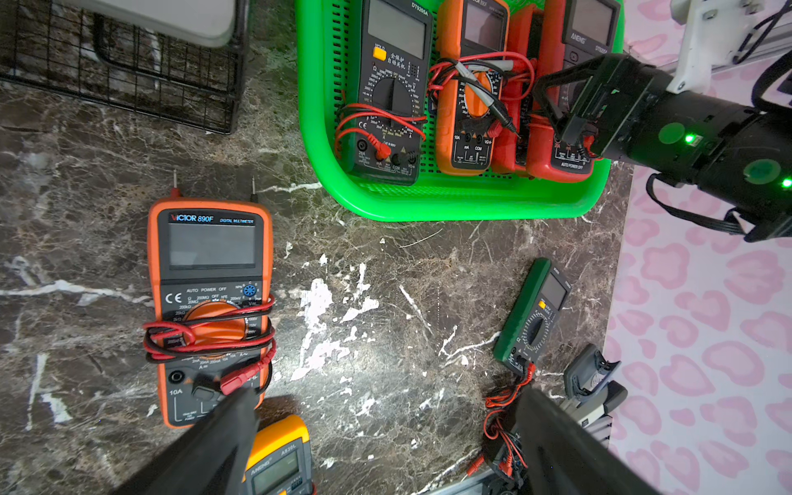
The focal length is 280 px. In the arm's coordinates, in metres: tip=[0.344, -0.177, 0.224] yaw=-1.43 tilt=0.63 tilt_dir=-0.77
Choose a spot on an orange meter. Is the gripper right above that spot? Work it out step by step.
Orange meter: pixel (210, 344)
Going straight down, the gripper lands at: (283, 281)
Gap right in the image ≈ -0.060 m
Gap up in the image ≈ -0.027 m
Image right, in the arm's axes = (cos(yaw), sin(yaw)) = (cos(-1.43), sin(-1.43)) = (0.140, -0.990)
Image up, in the arm's axes = (-sin(yaw), cos(yaw)) = (0.990, 0.140)
Move = gap right * image right + gap up * image up = -0.060 * (0.140, -0.990) + (-0.027) * (0.990, 0.140) = (-0.035, 0.056) m
Target = tip + move = (0.344, -0.177) + (-0.035, 0.056) = (0.309, -0.121) m
Distance to move = sqrt((-0.035)^2 + 0.056^2) = 0.066 m
Lined up (within 0.02 m)? 0.066 >= 0.02, so no
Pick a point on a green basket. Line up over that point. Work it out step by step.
Green basket: pixel (419, 201)
Going straight down, the gripper lands at: (283, 281)
Gap right in the image ≈ 0.090 m
Gap up in the image ≈ 0.071 m
Image right, in the arm's axes = (cos(yaw), sin(yaw)) = (cos(-1.43), sin(-1.43)) = (0.140, -0.990)
Image up, in the arm's axes = (-sin(yaw), cos(yaw)) = (0.990, 0.140)
Move = gap right * image right + gap up * image up = 0.090 * (0.140, -0.990) + 0.071 * (0.990, 0.140) = (0.083, -0.079) m
Target = tip + move = (0.344, -0.177) + (0.083, -0.079) = (0.427, -0.256) m
Distance to move = sqrt(0.083^2 + (-0.079)^2) = 0.115 m
Lined up already (within 0.02 m)? 0.115 >= 0.02, so no
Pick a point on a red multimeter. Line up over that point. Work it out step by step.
Red multimeter: pixel (578, 24)
Going straight down, the gripper lands at: (283, 281)
Gap right in the image ≈ 0.269 m
Gap up in the image ≈ 0.239 m
Image right, in the arm's axes = (cos(yaw), sin(yaw)) = (cos(-1.43), sin(-1.43)) = (0.140, -0.990)
Image up, in the arm's axes = (-sin(yaw), cos(yaw)) = (0.990, 0.140)
Move = gap right * image right + gap up * image up = 0.269 * (0.140, -0.990) + 0.239 * (0.990, 0.140) = (0.274, -0.233) m
Target = tip + move = (0.344, -0.177) + (0.274, -0.233) = (0.618, -0.410) m
Distance to move = sqrt(0.274^2 + (-0.233)^2) = 0.360 m
Lined up already (within 0.02 m)? 0.360 >= 0.02, so no
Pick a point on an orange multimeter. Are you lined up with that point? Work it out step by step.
Orange multimeter: pixel (471, 21)
Going straight down, the gripper lands at: (283, 281)
Gap right in the image ≈ 0.176 m
Gap up in the image ≈ 0.242 m
Image right, in the arm's axes = (cos(yaw), sin(yaw)) = (cos(-1.43), sin(-1.43)) = (0.140, -0.990)
Image up, in the arm's axes = (-sin(yaw), cos(yaw)) = (0.990, 0.140)
Move = gap right * image right + gap up * image up = 0.176 * (0.140, -0.990) + 0.242 * (0.990, 0.140) = (0.264, -0.140) m
Target = tip + move = (0.344, -0.177) + (0.264, -0.140) = (0.608, -0.317) m
Distance to move = sqrt(0.264^2 + (-0.140)^2) = 0.299 m
Lined up (within 0.02 m)? 0.299 >= 0.02, so no
